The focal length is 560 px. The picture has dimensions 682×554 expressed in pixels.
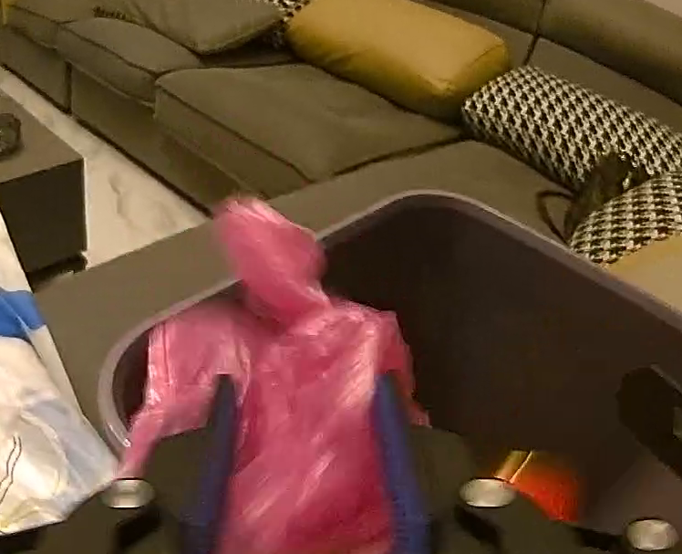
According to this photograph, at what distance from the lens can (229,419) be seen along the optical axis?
0.104 m

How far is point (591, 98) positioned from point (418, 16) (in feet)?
1.818

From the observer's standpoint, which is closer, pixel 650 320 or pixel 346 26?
pixel 650 320

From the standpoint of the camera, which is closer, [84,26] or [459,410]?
[459,410]

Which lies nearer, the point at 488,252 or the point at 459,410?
the point at 488,252

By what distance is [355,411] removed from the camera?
11.8 cm

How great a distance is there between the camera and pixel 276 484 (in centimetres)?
11.2

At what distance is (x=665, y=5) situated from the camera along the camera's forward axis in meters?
1.322

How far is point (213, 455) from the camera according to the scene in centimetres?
9.3

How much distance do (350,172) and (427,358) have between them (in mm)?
764

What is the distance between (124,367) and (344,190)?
831mm

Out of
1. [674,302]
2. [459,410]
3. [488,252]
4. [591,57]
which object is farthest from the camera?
[591,57]

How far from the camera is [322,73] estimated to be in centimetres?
155.8

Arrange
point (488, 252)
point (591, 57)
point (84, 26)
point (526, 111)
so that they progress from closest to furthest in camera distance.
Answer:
point (488, 252)
point (526, 111)
point (591, 57)
point (84, 26)

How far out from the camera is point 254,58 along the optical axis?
157.2cm

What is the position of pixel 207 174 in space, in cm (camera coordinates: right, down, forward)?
(-33.3, -25.5, 135.0)

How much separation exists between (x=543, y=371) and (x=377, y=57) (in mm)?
1317

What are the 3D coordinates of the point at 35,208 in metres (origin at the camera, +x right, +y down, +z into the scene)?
(-0.514, -0.112, 0.831)

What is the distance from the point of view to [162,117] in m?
1.344

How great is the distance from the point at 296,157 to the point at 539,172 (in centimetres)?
57.5

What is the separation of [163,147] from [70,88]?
607 millimetres

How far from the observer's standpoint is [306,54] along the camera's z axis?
1585mm

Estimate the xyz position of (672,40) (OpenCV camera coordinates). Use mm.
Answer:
(920, -631, 1226)
